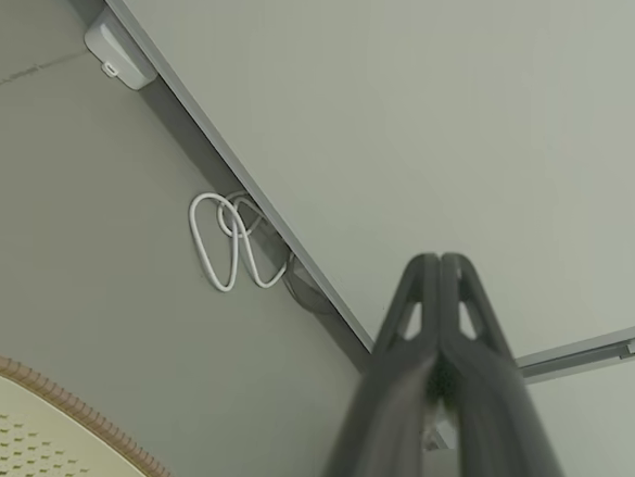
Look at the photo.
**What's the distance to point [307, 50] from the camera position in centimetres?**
About 69.6 cm

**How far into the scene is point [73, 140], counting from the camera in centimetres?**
About 71.1 cm

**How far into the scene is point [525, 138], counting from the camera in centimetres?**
About 66.9 cm

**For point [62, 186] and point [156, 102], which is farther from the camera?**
Point [156, 102]

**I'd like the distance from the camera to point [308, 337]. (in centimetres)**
About 95.3 cm

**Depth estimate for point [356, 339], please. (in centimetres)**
About 107.1 cm

